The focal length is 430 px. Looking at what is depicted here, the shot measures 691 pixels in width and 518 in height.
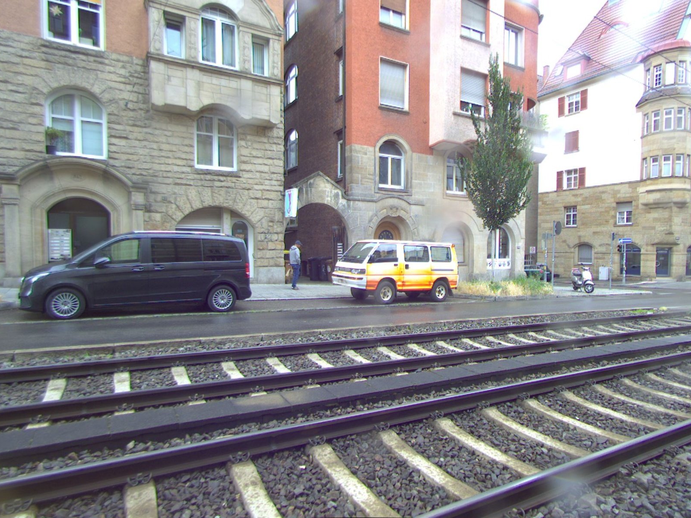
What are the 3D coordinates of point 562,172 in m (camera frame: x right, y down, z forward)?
(20.01, -7.65, 38.23)

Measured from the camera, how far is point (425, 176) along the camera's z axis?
1956cm

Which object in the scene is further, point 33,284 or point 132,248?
point 132,248

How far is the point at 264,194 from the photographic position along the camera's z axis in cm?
1599

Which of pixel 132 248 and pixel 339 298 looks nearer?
pixel 132 248

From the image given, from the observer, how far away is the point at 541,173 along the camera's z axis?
3995 cm

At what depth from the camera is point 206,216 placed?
1553 cm

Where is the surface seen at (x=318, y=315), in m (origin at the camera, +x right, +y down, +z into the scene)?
(-0.61, 1.26, 9.83)

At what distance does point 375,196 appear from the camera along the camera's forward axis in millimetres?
18359

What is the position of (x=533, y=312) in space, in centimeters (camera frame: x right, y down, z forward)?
(476, 130, 1056)

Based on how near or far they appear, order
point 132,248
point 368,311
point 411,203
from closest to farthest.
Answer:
point 132,248 → point 368,311 → point 411,203

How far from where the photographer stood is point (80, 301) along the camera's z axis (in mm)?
9419

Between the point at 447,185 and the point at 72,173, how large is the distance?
1774 cm

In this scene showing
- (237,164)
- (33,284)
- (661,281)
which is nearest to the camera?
(33,284)

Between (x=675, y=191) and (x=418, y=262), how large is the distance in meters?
28.0

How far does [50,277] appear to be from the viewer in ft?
29.8

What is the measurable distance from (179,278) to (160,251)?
738 mm

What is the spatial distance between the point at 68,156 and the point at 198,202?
12.4 feet

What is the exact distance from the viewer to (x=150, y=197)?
1422 centimetres

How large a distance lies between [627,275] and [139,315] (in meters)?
36.0

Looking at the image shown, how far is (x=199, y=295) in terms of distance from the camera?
34.6 feet

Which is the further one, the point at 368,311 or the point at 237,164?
the point at 237,164

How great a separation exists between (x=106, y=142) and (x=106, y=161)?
0.57 metres
